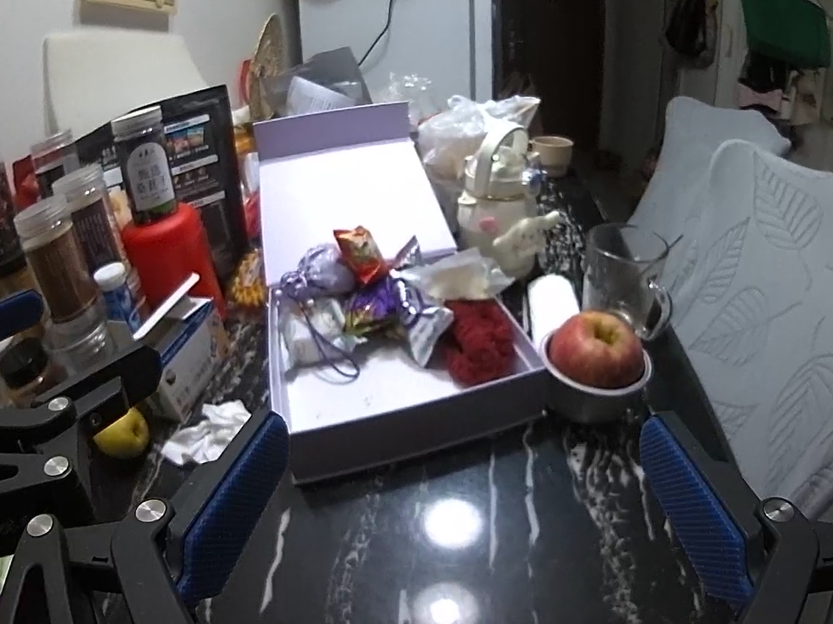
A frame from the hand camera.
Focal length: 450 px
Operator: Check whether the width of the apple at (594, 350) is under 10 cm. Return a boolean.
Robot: true
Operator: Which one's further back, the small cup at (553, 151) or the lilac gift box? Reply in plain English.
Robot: Of the two, the small cup at (553, 151) and the lilac gift box, the farther is the small cup.
